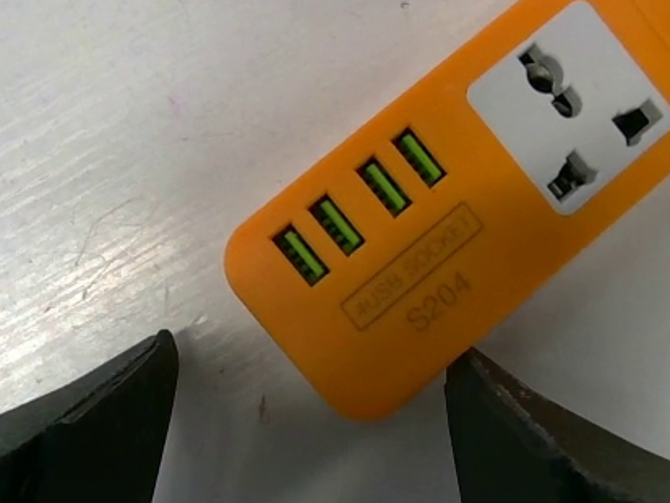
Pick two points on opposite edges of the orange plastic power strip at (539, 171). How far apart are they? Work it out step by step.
Physical size ≈ 4.7 cm
Edge pixels: (448, 60), (594, 238)
Apparent size = sqrt((594 - 448)^2 + (238 - 60)^2) = 230 px
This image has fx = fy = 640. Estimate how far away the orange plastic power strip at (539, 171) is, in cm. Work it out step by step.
Distance = focal length * physical size / apparent size = 640 * 4.7 / 230 = 13.1 cm
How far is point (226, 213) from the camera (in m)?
0.156
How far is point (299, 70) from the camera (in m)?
0.158
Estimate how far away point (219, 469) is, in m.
0.154
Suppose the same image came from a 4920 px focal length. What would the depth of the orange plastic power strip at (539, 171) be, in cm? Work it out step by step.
Distance = focal length * physical size / apparent size = 4920 * 4.7 / 230 = 100.5 cm
